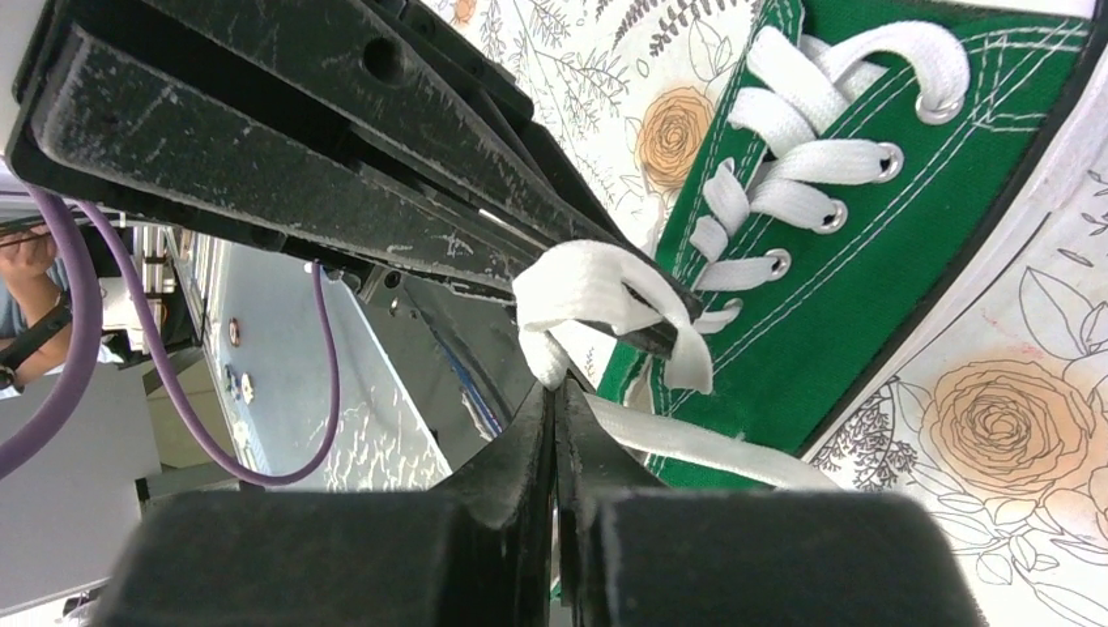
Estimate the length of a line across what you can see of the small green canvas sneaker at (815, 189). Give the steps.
True size ≈ 8.5 cm
Edges: (719, 105), (954, 311)
Size in the image = √((954 − 719)² + (311 − 105)²) = 313 px
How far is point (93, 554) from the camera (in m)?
1.82
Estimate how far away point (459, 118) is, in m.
0.11
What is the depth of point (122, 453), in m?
1.98
